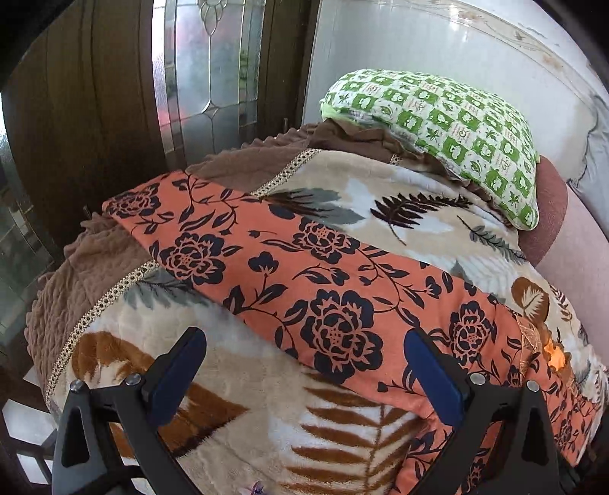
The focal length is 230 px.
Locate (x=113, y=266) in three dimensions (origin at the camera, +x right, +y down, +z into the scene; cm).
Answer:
(-20.3, 0.5, 19.0)

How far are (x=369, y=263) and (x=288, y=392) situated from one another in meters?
0.150

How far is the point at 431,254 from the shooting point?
267 millimetres

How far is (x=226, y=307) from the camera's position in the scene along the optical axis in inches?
7.17

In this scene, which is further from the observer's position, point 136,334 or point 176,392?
point 136,334

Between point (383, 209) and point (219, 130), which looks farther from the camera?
point (219, 130)

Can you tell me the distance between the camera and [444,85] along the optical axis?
0.321 meters

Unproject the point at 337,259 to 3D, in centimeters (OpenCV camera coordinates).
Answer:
(3.4, -0.3, 23.5)

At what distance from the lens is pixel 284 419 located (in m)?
0.141

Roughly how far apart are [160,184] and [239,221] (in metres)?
0.135

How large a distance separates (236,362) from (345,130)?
352 mm

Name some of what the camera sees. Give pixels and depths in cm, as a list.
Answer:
- leaf-print blanket [236,388]: 15.0 cm
- green-checked pillow [449,130]: 31.1 cm
- orange floral garment [305,282]: 20.6 cm

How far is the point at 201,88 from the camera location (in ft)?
1.618

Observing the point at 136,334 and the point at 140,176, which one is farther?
the point at 140,176

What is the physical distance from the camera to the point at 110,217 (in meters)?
0.215

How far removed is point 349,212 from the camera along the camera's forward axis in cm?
29.7

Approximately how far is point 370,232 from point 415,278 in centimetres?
8.5

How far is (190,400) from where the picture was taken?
0.136 m
